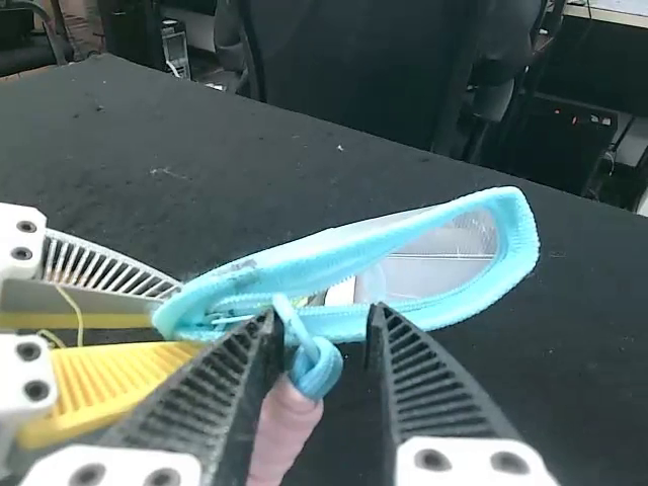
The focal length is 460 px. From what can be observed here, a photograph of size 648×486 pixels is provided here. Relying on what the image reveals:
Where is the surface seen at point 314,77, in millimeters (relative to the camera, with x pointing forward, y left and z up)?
(712, 29, 258)

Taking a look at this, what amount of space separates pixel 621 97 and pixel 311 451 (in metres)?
1.530

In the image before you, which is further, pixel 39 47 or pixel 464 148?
pixel 39 47

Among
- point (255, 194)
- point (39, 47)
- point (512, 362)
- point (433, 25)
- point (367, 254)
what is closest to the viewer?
point (367, 254)

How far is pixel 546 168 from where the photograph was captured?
1.465m

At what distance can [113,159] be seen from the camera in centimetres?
44.0

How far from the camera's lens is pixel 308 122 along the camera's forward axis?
514 millimetres

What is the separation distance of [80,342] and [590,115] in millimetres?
1457

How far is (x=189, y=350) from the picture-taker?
16.8 cm

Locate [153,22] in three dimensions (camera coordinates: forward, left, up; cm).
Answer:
(202.9, 79.4, 97.8)

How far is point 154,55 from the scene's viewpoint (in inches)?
83.19

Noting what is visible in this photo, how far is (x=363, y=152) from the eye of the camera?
46.3 cm

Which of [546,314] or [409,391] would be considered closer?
[409,391]

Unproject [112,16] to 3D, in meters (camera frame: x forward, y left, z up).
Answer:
(1.969, 0.947, 0.977)

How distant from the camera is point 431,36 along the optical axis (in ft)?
1.989

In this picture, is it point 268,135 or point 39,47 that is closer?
point 268,135

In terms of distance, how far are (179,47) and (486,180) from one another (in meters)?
2.304

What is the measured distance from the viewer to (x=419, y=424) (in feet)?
0.272

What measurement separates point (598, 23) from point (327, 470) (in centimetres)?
146.4

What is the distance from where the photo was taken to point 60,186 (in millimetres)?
401

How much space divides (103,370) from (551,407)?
0.746 ft

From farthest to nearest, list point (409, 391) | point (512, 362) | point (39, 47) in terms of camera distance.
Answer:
point (39, 47) > point (512, 362) > point (409, 391)

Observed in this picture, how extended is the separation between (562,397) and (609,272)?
0.123 m
